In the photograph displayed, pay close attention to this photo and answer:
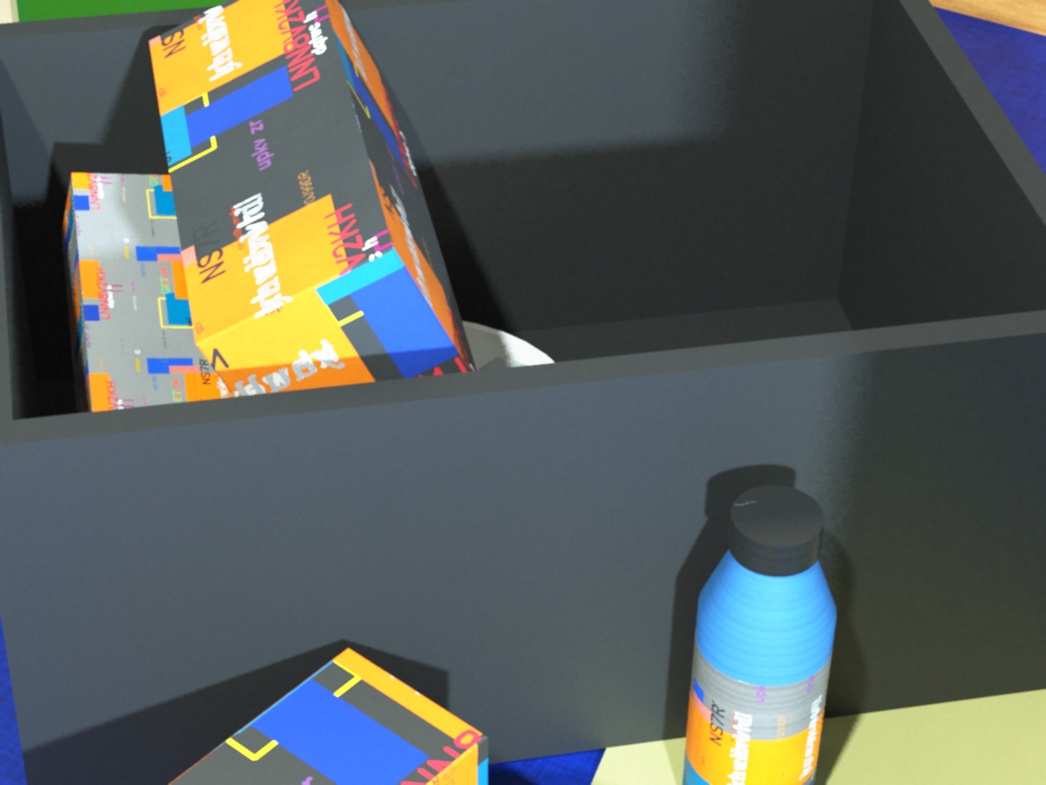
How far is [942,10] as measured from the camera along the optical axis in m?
1.31

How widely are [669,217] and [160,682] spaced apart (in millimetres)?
344

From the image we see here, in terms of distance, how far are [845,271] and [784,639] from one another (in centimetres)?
32.9

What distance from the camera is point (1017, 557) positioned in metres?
0.86

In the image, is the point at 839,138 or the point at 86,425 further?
the point at 839,138

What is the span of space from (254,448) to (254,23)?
21.3cm

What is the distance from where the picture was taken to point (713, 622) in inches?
31.20

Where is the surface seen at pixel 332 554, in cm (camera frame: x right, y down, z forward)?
(-6.2, 5.3, 79.5)

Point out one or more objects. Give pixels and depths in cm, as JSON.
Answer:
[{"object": "box", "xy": [299, 204], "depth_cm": 80.8}]

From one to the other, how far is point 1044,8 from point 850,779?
0.56 m

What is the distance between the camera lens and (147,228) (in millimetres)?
919

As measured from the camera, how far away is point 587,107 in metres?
1.00

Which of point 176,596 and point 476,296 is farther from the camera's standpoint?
point 476,296

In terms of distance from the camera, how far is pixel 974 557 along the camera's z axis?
33.69 inches

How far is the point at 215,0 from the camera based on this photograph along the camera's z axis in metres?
2.56

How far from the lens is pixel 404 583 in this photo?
809 mm

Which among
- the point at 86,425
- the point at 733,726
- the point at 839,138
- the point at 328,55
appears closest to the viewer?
the point at 86,425

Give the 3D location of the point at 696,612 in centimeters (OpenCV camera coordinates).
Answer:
(6.0, 7.7, 84.5)
